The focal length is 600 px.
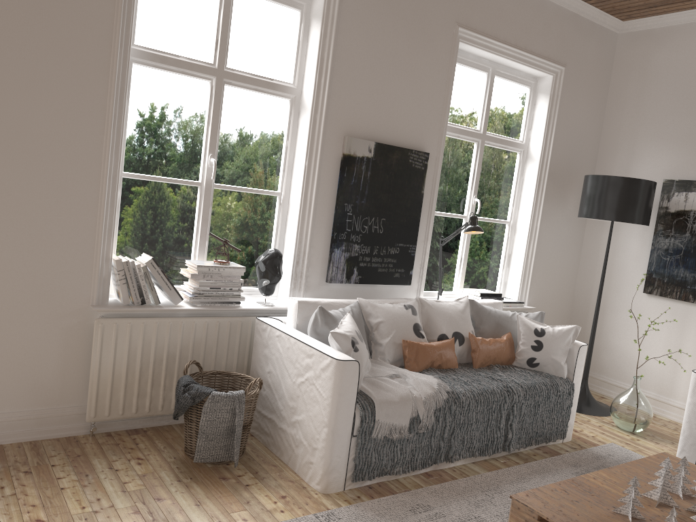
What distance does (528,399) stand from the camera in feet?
11.5

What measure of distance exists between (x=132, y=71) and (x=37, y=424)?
6.01 ft

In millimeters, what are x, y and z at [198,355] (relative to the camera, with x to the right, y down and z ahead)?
(-814, 517, 3288)

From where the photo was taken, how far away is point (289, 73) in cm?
365

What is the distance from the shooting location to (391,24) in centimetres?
377

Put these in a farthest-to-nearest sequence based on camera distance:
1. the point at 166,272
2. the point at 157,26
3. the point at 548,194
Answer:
1. the point at 548,194
2. the point at 166,272
3. the point at 157,26

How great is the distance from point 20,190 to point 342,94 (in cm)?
184

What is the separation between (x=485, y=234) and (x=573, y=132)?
1.14 metres

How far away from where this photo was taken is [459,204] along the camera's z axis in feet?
15.2

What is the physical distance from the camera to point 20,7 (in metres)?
2.63

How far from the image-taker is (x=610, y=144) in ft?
16.8

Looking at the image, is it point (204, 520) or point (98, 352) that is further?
point (98, 352)

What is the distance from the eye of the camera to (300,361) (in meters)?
2.95

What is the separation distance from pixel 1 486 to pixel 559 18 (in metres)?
4.68

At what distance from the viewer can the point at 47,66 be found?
2.72 metres

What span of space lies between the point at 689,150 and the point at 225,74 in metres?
3.51

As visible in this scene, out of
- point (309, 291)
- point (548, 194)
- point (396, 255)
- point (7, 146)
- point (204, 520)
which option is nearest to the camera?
point (204, 520)

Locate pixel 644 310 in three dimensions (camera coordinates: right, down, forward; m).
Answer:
(2.37, 0.39, 4.83)

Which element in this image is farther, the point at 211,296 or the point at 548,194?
the point at 548,194

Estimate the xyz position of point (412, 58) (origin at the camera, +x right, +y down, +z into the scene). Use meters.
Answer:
(0.42, -1.31, 3.90)

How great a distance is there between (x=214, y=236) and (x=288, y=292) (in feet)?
1.96

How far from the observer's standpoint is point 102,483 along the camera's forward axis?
2608 millimetres
